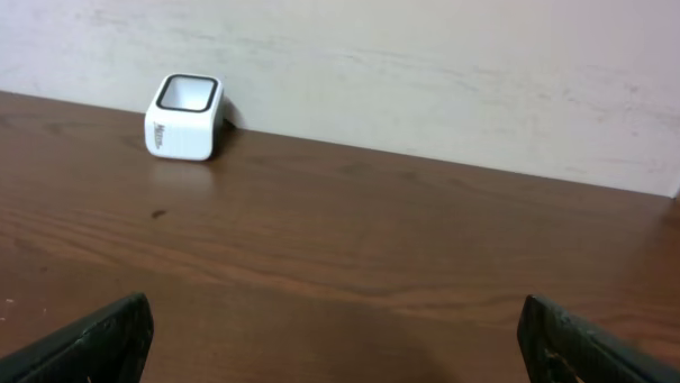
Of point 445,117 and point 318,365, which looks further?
point 445,117

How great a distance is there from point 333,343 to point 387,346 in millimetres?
43

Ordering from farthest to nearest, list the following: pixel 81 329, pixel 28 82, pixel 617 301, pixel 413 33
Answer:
pixel 28 82, pixel 413 33, pixel 617 301, pixel 81 329

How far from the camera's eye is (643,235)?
1.594 feet

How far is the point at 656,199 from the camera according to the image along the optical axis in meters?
0.586

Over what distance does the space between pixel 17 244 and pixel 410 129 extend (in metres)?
0.498

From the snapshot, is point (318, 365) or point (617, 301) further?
point (617, 301)

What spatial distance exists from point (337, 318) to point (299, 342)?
39mm

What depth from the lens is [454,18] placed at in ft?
1.621

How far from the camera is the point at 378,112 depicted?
0.567m

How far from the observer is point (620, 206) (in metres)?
0.550

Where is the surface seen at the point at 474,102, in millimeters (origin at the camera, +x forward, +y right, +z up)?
(547, 200, 132)

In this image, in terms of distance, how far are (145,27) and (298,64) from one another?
241 mm

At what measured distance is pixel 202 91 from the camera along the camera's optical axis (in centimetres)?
49.5

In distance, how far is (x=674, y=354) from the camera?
32.1 centimetres

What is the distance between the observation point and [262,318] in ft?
0.953

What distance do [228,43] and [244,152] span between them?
0.168 meters

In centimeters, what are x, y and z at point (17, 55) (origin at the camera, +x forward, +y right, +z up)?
(57.6, -52.4, 22.1)

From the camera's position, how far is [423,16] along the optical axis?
0.495 meters

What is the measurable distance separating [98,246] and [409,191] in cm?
36.3

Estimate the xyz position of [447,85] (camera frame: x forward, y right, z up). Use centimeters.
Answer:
(53.8, 15.8, 15.5)

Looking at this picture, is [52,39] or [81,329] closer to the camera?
[81,329]

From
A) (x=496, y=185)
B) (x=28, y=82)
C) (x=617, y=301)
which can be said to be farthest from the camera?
(x=28, y=82)
